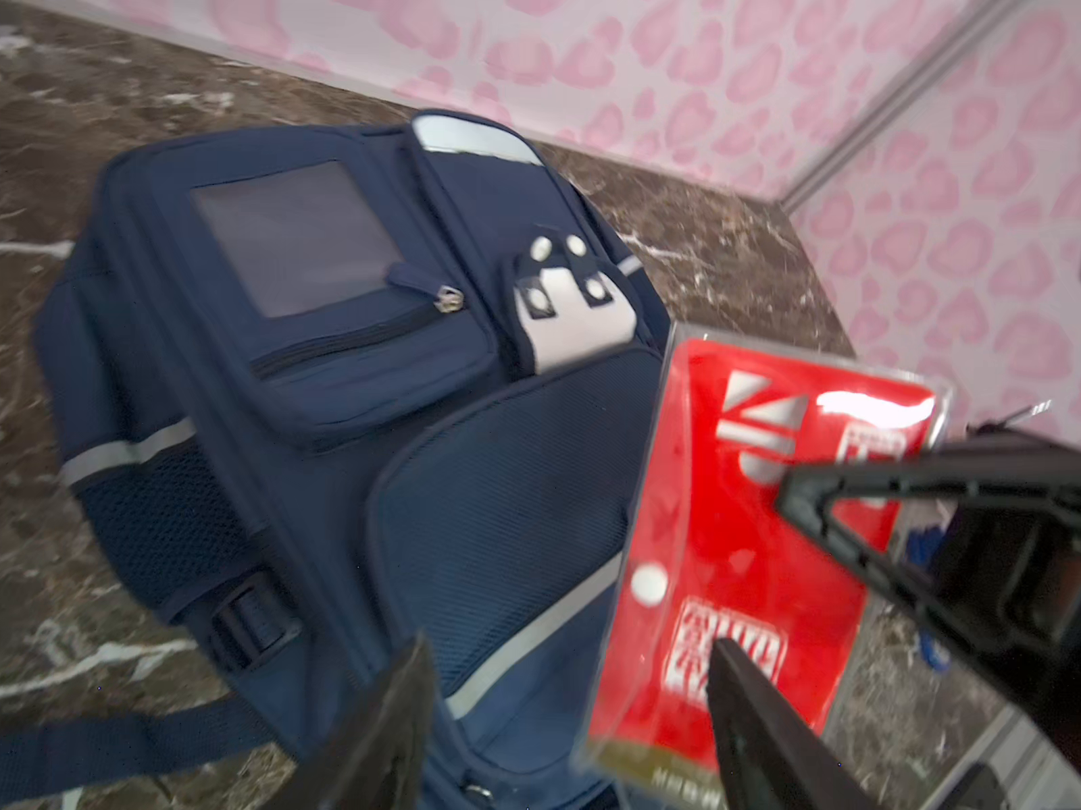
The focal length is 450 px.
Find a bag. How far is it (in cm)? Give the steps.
Position in the image: (352, 327)
Opposite edges: (274, 739), (358, 127)
Apparent size = sqrt((358 - 274)^2 + (739 - 127)^2) = 618 px
Physical size ≈ 31.3 cm
Distance from the camera = focal length * physical size / apparent size = 450 * 31.3 / 618 = 22.8 cm
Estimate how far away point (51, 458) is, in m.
0.234
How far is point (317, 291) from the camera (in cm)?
22.5
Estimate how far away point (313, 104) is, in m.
0.404
